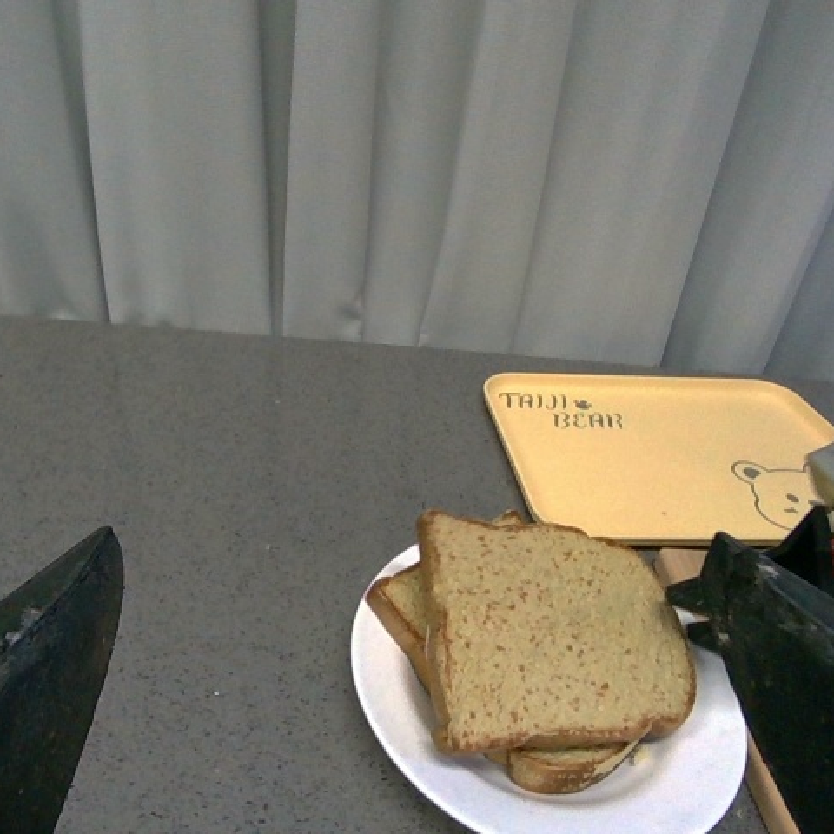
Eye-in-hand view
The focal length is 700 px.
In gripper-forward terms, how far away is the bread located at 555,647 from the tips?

6.3 in

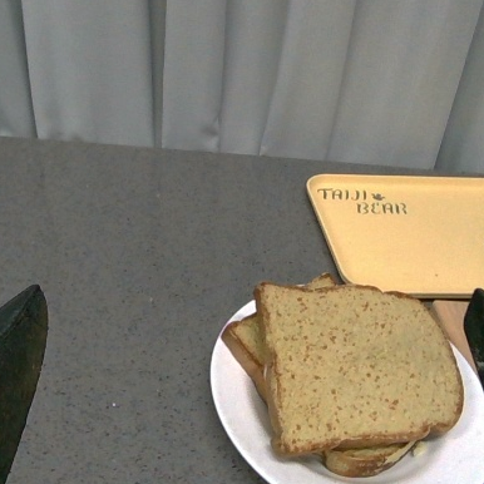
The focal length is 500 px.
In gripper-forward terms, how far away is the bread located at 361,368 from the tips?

6.4 in

